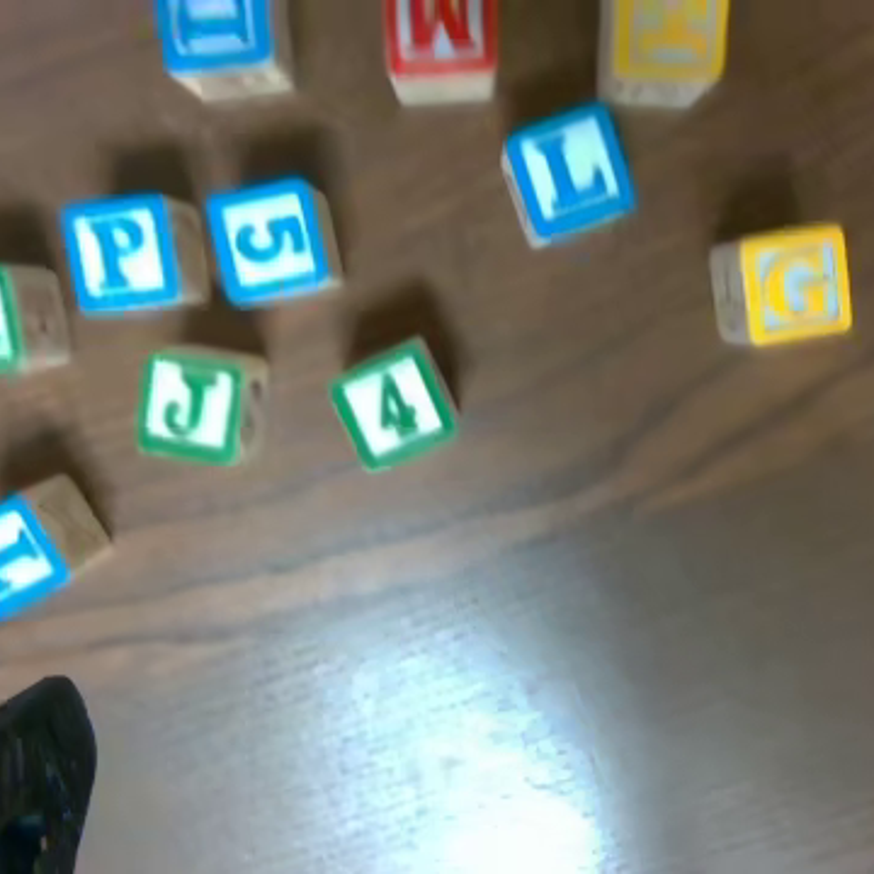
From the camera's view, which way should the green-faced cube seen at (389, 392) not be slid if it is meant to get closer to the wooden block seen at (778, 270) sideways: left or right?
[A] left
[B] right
[A] left
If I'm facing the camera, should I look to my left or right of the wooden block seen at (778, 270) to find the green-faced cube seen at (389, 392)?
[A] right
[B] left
[A] right
